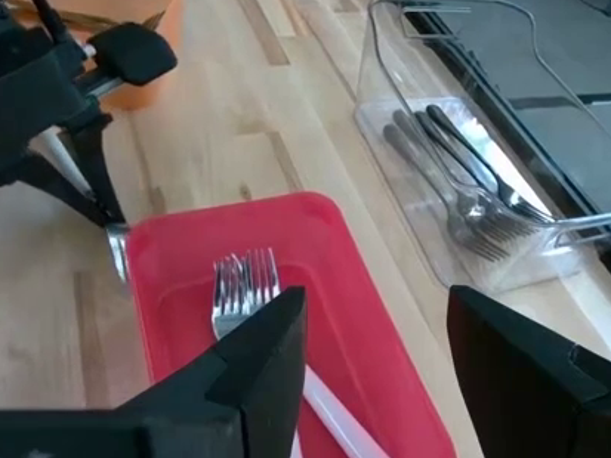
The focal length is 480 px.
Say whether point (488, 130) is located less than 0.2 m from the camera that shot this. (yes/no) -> no
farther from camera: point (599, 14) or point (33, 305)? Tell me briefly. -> I think point (599, 14).
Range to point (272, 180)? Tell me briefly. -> Roughly 0.400 m from the viewpoint.
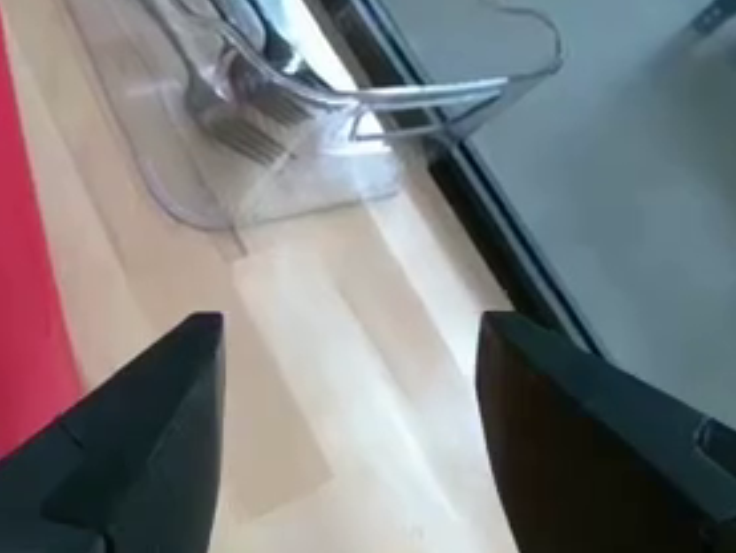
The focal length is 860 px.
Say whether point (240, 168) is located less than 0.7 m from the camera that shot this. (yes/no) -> yes
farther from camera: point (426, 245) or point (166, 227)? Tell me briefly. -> I think point (426, 245).
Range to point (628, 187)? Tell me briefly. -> Roughly 2.153 m from the viewpoint.
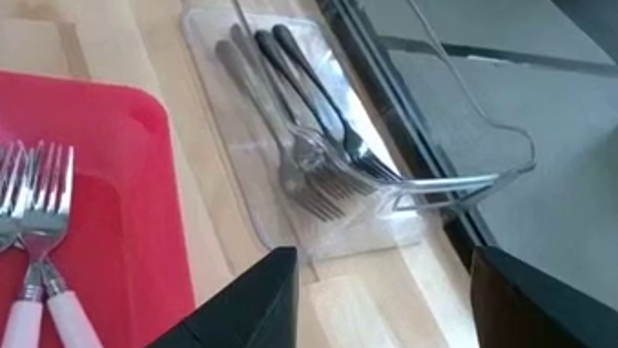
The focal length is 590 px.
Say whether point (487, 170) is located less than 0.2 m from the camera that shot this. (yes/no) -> no
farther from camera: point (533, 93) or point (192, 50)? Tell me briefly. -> I think point (533, 93).
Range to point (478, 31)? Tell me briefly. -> Roughly 2.589 m from the viewpoint.
